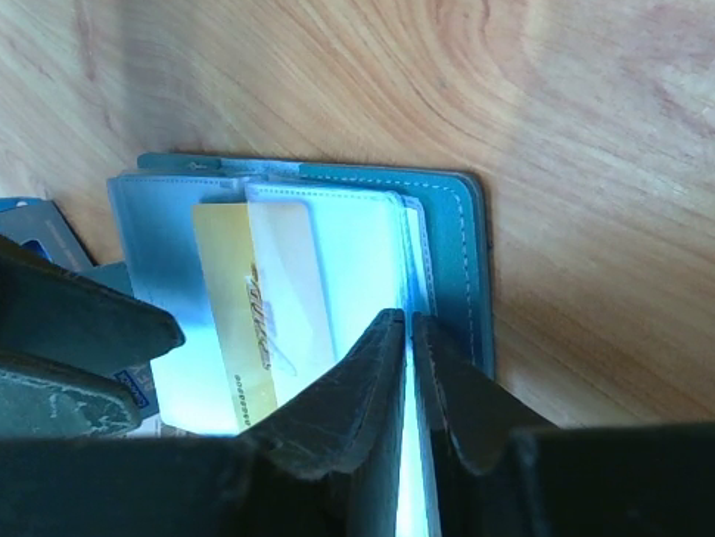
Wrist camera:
<question>Distance of pixel [270, 371] from camera < 17 in? Answer yes or no.</question>
<answer>Yes.</answer>
<question>Distance of pixel [249, 241] from camera < 20 in? Answer yes or no.</question>
<answer>Yes.</answer>
<question>Distance of pixel [569, 2] from camera < 6 in? Answer yes or no.</question>
<answer>Yes.</answer>
<question>Distance of pixel [98, 425] from camera < 18 in? Answer yes or no.</question>
<answer>Yes.</answer>
<question>Distance of pixel [655, 229] from camera < 1.8 in? Answer yes or no.</question>
<answer>No.</answer>
